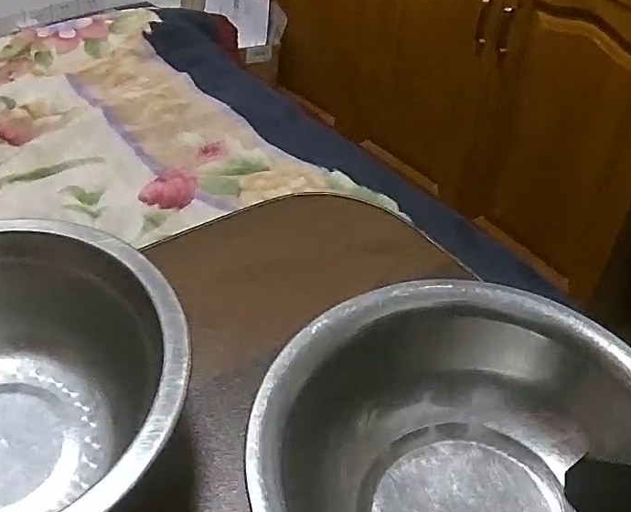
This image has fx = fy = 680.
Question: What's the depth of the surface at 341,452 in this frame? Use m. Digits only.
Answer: 0.190

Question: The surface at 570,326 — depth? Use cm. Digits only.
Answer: 20.5

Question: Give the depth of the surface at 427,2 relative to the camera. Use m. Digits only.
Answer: 1.395

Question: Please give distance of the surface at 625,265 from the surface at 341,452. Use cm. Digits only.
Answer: 124.3

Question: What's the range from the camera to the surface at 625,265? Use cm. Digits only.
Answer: 127.2

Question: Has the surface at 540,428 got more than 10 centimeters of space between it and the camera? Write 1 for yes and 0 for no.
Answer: 1

